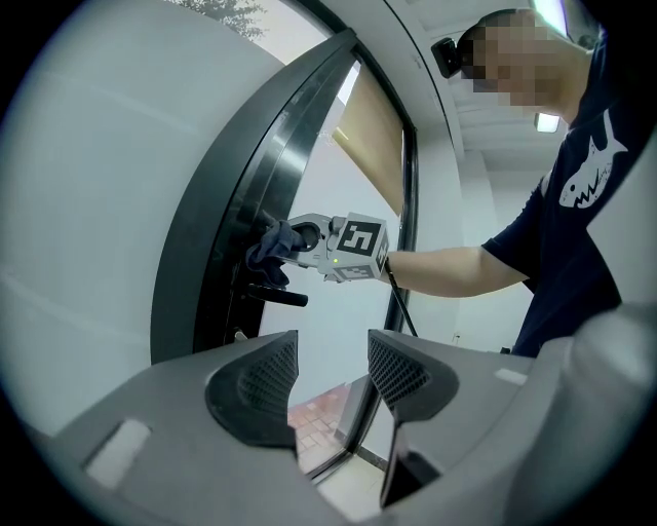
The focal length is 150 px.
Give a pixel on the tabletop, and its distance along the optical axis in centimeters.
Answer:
no tabletop in this image
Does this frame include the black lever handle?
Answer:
yes
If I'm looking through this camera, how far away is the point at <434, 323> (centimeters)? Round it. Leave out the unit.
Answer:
71
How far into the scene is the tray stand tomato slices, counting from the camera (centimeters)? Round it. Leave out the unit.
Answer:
tray stand tomato slices not visible
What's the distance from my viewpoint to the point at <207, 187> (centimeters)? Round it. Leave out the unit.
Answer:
17
